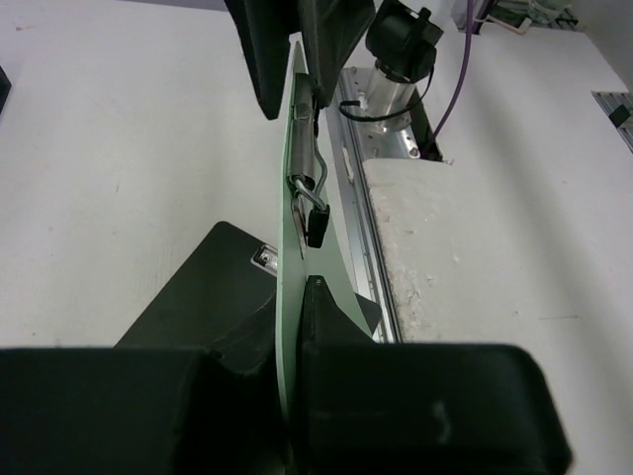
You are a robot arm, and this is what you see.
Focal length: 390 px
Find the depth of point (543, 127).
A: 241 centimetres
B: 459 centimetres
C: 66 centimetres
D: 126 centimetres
C: 66 centimetres
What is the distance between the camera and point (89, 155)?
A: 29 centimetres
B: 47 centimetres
B: 47 centimetres
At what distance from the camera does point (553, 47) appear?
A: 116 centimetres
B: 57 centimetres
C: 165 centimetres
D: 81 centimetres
D: 81 centimetres
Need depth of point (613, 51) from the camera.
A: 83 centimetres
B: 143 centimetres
A: 83 centimetres
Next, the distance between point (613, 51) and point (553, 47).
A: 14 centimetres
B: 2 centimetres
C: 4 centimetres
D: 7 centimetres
A: 14 centimetres
